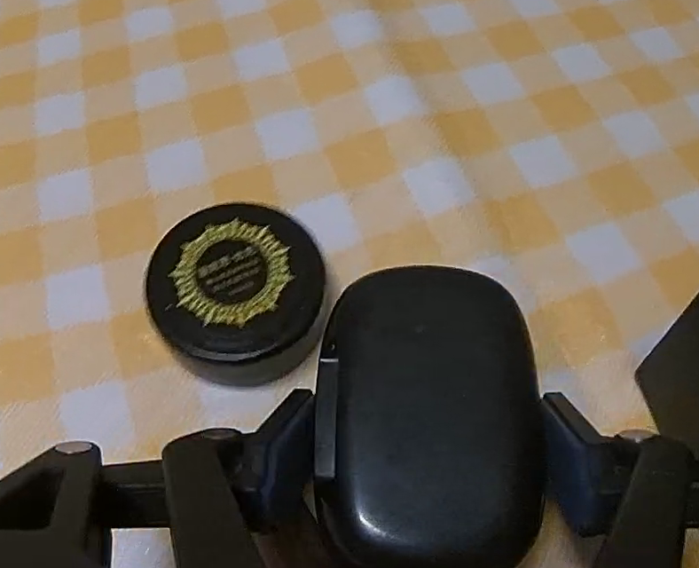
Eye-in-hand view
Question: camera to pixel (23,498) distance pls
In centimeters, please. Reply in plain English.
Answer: Its depth is about 8.8 centimetres.

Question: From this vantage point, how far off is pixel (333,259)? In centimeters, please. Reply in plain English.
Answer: 19.5 centimetres, roughly.

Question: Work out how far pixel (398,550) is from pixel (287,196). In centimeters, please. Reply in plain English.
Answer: Roughly 12.0 centimetres.

